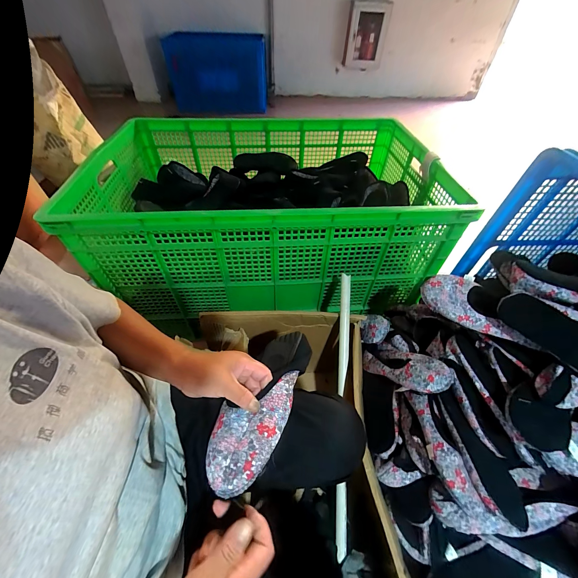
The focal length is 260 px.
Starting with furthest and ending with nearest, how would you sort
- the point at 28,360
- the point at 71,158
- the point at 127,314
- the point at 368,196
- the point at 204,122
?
the point at 71,158 > the point at 204,122 > the point at 368,196 > the point at 127,314 > the point at 28,360

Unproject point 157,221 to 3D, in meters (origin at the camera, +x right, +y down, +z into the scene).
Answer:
(-0.291, -0.150, 0.585)

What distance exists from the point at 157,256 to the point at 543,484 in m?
0.93

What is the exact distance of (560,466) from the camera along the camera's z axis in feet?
1.48

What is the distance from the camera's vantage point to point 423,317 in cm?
71.7

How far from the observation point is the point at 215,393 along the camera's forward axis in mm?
328

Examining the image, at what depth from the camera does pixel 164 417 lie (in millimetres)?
383

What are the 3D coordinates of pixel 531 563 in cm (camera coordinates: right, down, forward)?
(42.3, 47.9, 46.0)

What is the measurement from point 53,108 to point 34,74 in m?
0.12

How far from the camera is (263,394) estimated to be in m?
0.36

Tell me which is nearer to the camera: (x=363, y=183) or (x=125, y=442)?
(x=125, y=442)

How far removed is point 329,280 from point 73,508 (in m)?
0.67

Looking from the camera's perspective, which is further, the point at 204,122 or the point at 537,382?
the point at 204,122

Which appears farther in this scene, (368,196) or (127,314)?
(368,196)

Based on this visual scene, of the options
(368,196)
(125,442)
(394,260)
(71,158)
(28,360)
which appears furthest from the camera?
(71,158)

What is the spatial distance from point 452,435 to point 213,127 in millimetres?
1183

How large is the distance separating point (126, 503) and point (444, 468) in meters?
0.48

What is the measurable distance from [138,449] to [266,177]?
940mm

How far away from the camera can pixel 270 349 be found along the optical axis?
17.40 inches

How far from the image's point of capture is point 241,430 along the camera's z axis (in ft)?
1.09

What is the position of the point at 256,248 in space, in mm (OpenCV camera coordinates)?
(-81, -101, 667)

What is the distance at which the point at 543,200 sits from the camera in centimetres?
62.4

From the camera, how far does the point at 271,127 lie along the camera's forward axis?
1.01 m
